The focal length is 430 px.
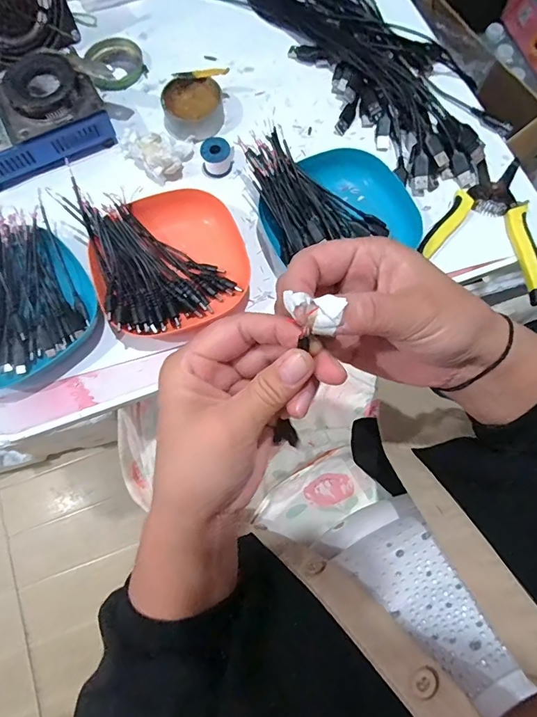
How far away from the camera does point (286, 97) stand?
0.481 metres

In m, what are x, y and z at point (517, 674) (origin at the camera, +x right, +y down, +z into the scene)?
(0.107, 0.136, 0.184)

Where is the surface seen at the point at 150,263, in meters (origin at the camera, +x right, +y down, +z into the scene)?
(-0.109, -0.088, 0.397)

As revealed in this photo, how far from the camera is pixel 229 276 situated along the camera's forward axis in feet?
1.346

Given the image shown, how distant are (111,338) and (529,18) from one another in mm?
990

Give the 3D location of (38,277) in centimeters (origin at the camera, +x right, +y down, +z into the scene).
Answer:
(-21.4, -7.5, 39.9)

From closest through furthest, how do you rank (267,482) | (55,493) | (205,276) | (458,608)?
1. (458,608)
2. (205,276)
3. (267,482)
4. (55,493)

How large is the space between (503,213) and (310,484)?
32.8cm

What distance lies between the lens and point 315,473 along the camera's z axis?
1.338 feet

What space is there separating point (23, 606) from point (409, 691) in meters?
0.850

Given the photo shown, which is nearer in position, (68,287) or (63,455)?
(68,287)

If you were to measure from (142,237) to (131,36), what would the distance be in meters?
0.281

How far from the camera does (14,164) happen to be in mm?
427

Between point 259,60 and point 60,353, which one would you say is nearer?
point 60,353

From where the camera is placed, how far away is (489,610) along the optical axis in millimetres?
207

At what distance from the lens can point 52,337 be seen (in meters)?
0.390

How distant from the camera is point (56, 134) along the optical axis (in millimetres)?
432

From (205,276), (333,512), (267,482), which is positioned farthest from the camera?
(267,482)

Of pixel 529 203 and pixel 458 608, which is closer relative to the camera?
pixel 458 608

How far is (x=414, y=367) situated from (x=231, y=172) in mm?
308

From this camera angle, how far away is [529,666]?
0.596 feet

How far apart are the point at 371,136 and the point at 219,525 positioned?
42.3 centimetres

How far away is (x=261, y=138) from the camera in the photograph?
1.350ft
